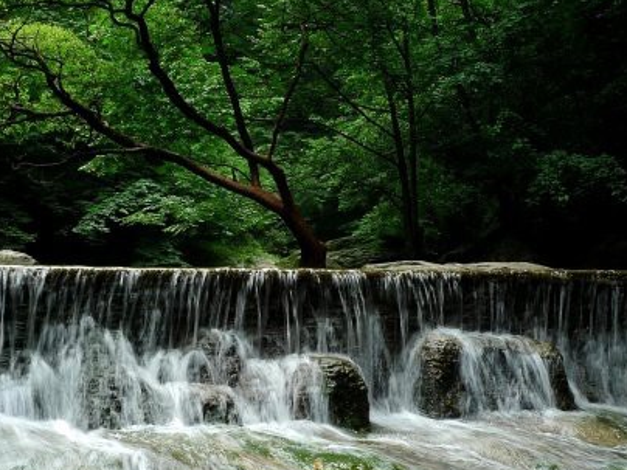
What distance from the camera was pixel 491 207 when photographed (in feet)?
55.9

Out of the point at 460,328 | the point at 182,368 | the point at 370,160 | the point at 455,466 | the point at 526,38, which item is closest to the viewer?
the point at 455,466

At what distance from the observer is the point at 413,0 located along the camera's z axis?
13.7 meters

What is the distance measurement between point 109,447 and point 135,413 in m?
1.25

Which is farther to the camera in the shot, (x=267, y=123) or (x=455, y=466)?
(x=267, y=123)

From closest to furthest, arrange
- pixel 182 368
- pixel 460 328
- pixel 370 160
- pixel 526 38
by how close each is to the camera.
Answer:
pixel 182 368 < pixel 460 328 < pixel 526 38 < pixel 370 160

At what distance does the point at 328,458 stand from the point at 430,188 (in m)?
10.9

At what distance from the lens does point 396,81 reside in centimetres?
1446

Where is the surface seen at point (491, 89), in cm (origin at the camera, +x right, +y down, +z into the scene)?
(361, -297, 1362)

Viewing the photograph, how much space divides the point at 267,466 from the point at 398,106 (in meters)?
11.7

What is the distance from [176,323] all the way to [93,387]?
4.51ft

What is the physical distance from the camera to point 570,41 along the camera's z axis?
1361 centimetres

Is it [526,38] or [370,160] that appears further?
[370,160]

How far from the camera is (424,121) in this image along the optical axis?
1471 cm

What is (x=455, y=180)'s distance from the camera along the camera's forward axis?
15.2 metres

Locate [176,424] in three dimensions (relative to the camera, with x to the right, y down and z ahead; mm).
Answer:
(-1497, 2059, 6998)

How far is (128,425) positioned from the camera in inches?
273

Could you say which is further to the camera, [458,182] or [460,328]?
[458,182]

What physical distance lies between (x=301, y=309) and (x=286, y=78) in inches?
306

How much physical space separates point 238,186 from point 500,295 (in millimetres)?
5055

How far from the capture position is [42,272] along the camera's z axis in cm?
762

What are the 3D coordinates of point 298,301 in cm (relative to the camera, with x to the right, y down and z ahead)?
(-21, 91, 885)

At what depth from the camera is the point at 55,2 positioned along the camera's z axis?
10742 mm
